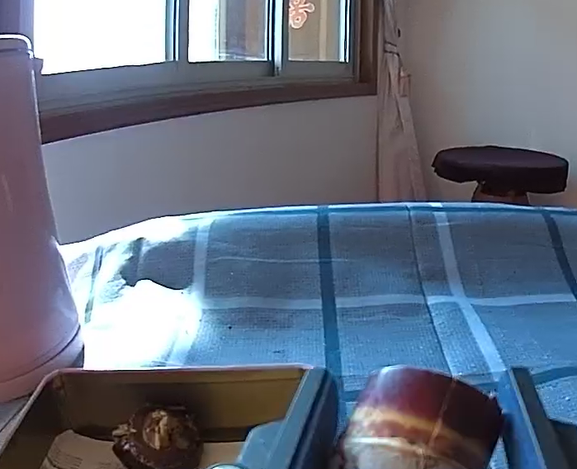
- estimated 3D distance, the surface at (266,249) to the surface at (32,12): 0.9 m
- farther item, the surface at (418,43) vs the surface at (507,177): the surface at (418,43)
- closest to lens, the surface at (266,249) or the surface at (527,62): the surface at (266,249)
